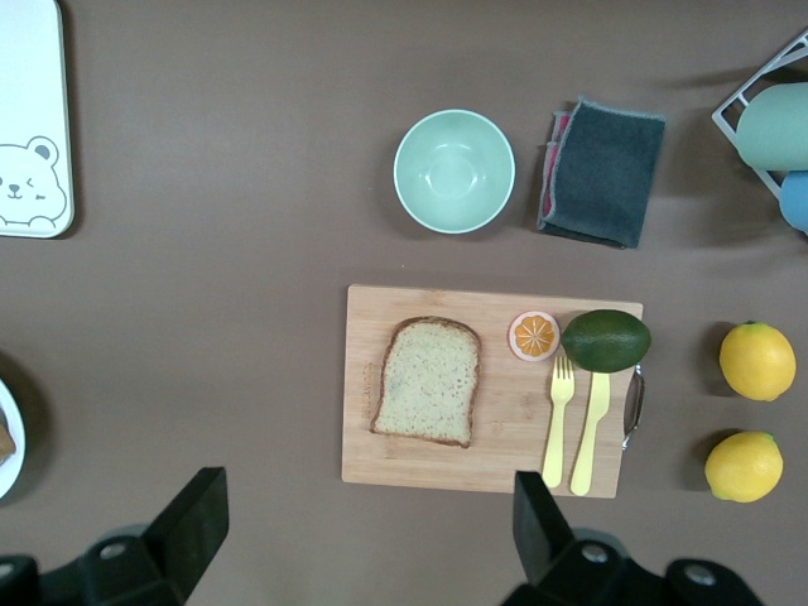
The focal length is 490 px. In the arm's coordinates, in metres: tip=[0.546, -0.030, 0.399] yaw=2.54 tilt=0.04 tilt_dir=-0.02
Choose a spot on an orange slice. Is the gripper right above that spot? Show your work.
Orange slice: at (534, 335)
Where the gripper would land: (406, 310)
Error right in the image ≈ 0.143 m
Error up in the image ≈ -0.029 m
Image right, in the arm's axes = (cos(yaw), sin(yaw)) = (cos(2.54), sin(2.54)) = (-0.824, 0.566)
Image up, in the arm's axes = (-sin(yaw), cos(yaw)) = (-0.566, -0.824)
Move = error right * image right + error up * image up = 0.143 * (-0.824, 0.566) + (-0.029) * (-0.566, -0.824) = (-0.101, 0.105) m
New position = tip + move = (0.546, -0.030) + (-0.101, 0.105) = (0.445, 0.075) m
Distance to move = sqrt((-0.101)^2 + 0.105^2) = 0.146 m
Lined up (within 0.02 m)? 0.146 >= 0.02, so no
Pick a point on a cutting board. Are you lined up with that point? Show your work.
Cutting board: at (511, 409)
Where the gripper would land: (406, 310)
Error right in the image ≈ 0.120 m
Error up in the image ≈ -0.118 m
Image right, in the arm's axes = (cos(yaw), sin(yaw)) = (cos(2.54), sin(2.54)) = (-0.824, 0.566)
Image up, in the arm's axes = (-sin(yaw), cos(yaw)) = (-0.566, -0.824)
Move = error right * image right + error up * image up = 0.120 * (-0.824, 0.566) + (-0.118) * (-0.566, -0.824) = (-0.032, 0.165) m
New position = tip + move = (0.546, -0.030) + (-0.032, 0.165) = (0.514, 0.135) m
Distance to move = sqrt((-0.032)^2 + 0.165^2) = 0.168 m
Lined up (within 0.02 m)? 0.168 >= 0.02, so no
